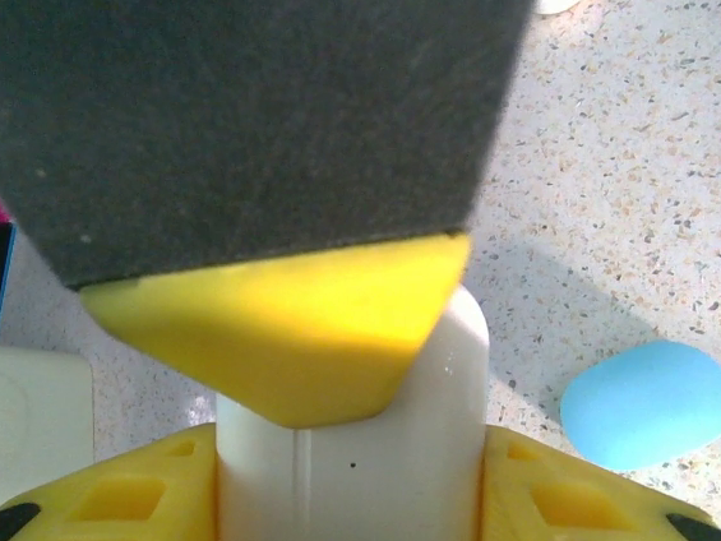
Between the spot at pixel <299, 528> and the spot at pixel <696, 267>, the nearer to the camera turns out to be the spot at pixel <299, 528>.
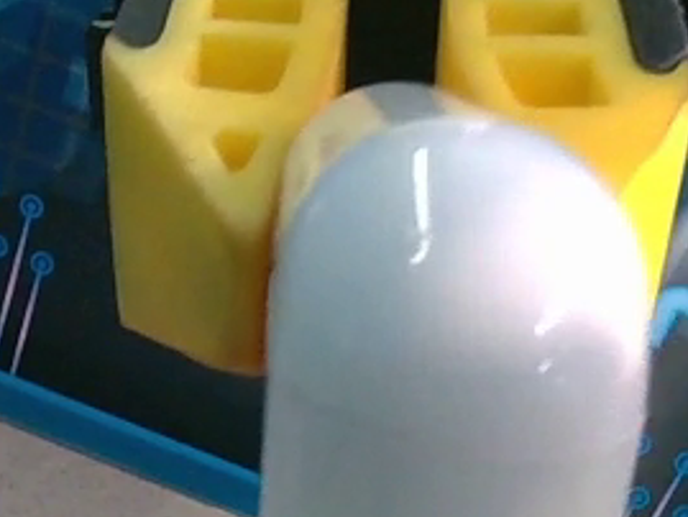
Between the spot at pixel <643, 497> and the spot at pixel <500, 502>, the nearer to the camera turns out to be the spot at pixel <500, 502>.
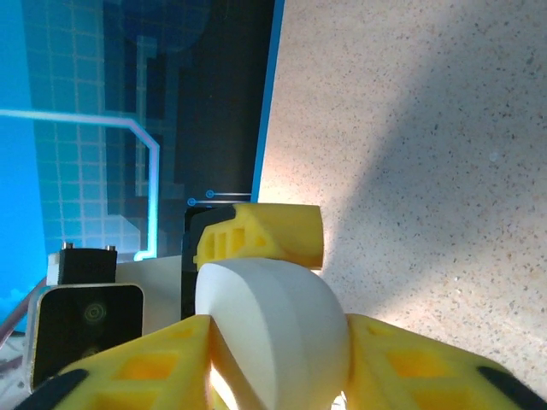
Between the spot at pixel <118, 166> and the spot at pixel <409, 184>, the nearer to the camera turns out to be the spot at pixel <409, 184>.
